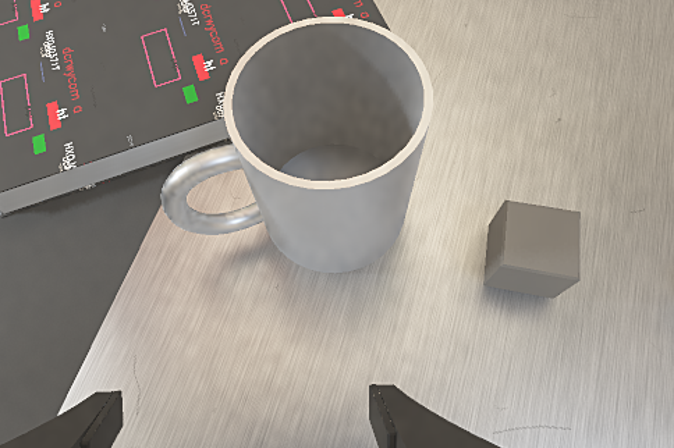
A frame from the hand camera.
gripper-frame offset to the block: 117 mm right, 32 mm up, 63 mm forward.
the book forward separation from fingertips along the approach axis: 163 mm.
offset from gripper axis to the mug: 30 mm right, 82 mm up.
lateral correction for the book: 70 mm left.
